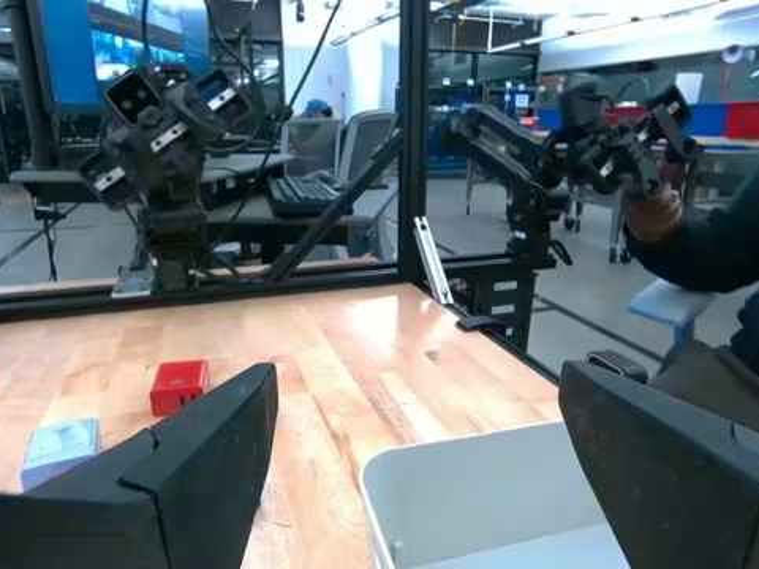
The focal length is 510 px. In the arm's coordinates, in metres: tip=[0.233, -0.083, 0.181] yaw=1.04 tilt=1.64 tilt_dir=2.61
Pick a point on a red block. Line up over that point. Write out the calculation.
Red block: pixel (181, 372)
Going straight down, the gripper lands: below the image
Error right in the image ≈ -0.184 m
Error up in the image ≈ 0.325 m
Image right, in the arm's axes = (cos(yaw), sin(yaw)) = (cos(1.04), sin(1.04)) = (0.506, 0.862)
Image up, in the arm's axes = (-sin(yaw), cos(yaw)) = (-0.862, 0.506)
Move = error right × image right + error up × image up = -0.184 × (0.506, 0.862) + 0.325 × (-0.862, 0.506) = (-0.373, 0.006) m
Goal = tip + move = (0.233, -0.083) + (-0.373, 0.006) = (-0.140, -0.077) m
Length of the move = √((-0.373)² + 0.006²) = 0.373 m
Lined up to begin with (within 0.02 m)? 0.373 ≥ 0.02, so no
